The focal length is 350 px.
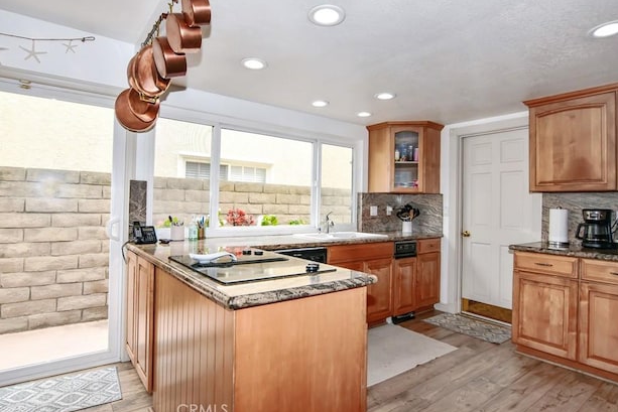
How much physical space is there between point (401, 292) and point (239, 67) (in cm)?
269

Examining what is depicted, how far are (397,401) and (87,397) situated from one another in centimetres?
192

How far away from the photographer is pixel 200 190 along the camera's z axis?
3.13 metres

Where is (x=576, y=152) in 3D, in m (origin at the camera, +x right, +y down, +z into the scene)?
(2.18, -0.44, 2.83)

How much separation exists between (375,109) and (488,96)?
1.02 meters

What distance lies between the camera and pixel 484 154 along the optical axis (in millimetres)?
3943

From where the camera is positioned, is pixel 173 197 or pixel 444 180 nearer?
pixel 173 197

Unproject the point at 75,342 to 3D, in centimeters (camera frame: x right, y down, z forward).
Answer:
(-171, 100, 252)

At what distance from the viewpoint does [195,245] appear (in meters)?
2.52

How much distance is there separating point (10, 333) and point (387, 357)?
2.71 m

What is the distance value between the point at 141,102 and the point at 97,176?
850 millimetres

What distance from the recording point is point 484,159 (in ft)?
12.9

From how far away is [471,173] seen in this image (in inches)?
160

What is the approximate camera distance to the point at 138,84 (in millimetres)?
1793

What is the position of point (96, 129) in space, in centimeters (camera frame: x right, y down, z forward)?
(-160, -58, 258)

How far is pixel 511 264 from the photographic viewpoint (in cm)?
368

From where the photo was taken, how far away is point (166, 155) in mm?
2946

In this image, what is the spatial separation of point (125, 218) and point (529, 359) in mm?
3393

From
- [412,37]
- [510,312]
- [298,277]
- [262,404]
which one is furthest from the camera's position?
[510,312]

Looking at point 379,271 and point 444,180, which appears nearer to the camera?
point 379,271

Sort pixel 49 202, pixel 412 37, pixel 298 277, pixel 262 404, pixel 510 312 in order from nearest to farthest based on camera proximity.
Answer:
pixel 262 404, pixel 298 277, pixel 412 37, pixel 49 202, pixel 510 312

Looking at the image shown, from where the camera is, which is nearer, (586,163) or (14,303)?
(14,303)

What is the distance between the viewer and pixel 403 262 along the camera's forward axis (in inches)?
145
